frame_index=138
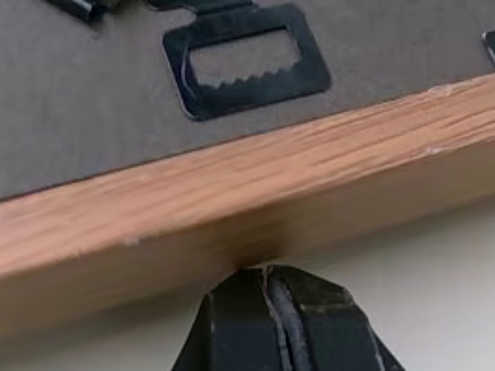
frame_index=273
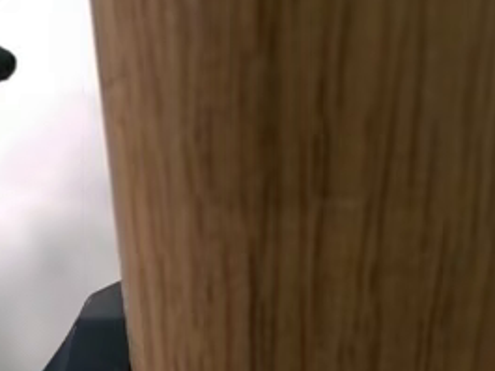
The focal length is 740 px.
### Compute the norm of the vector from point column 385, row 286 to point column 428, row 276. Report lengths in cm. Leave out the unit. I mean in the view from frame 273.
0.3

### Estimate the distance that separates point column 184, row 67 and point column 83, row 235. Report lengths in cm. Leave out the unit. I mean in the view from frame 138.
2.7

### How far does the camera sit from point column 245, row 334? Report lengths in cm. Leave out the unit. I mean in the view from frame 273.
5.2

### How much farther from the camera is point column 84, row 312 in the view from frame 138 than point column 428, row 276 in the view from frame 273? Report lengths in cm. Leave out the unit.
3.8

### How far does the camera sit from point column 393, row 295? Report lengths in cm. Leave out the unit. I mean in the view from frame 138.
11.3

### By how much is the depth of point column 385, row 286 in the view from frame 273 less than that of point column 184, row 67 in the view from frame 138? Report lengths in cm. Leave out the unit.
4.3

